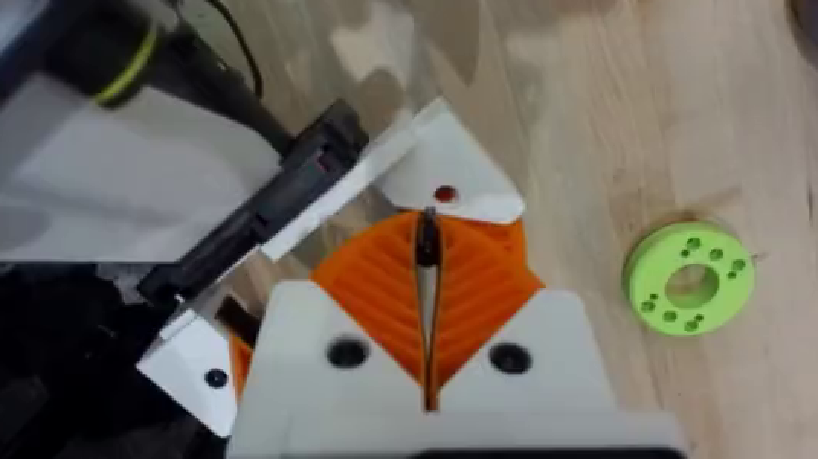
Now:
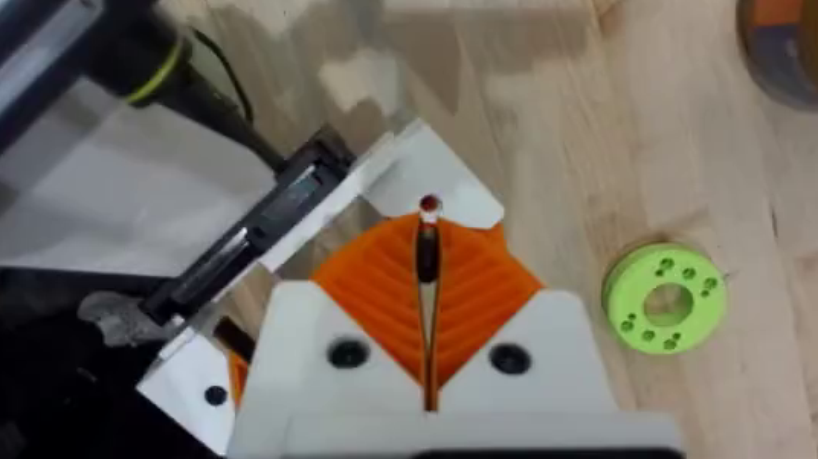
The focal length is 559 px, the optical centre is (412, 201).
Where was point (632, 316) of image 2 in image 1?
[654, 297]
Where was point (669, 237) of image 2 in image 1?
[697, 215]
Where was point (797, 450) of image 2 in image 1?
[816, 434]
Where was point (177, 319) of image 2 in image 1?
[179, 298]
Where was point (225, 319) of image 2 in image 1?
[228, 299]
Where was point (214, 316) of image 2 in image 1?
[216, 297]
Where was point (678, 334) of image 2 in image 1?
[700, 316]
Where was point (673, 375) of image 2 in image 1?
[693, 356]
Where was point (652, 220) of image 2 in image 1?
[680, 197]
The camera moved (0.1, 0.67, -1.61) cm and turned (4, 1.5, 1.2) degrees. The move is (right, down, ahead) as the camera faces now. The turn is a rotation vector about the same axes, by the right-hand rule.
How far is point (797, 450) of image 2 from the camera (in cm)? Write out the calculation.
Same point in image 1: (816, 434)
Lens distortion: small
Without the rotation = (816, 434) rotated by (-4, -1.5, -1.2) degrees = (812, 468)
Disparity in y = 468 - 450 = 18 px
Pixels from centre = 468 - 201 = 267 px
Depth = (focal length * move down - pixels from centre * move ahead) / disparity = (559 * 0.67 - 267 * (-1.61)) / 18 = (374.53 - (-429.87)) / 18 = 804.4 / 18 = 44.7 cm
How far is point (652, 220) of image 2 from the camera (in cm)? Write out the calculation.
Same point in image 1: (680, 197)
Lens distortion: small
Without the rotation = (680, 197) rotated by (-4, -1.5, -1.2) degrees = (663, 230)
Disparity in x = 663 - 652 = 11 px
Pixels from centre = 663 - 412 = 251 px
Depth = (focal length * move right - pixels from centre * move ahead) / disparity = (559 * 0.1 - 251 * (-1.61)) / 11 = (55.9 - (-404.11)) / 11 = 460.01 / 11 = 41.8 cm
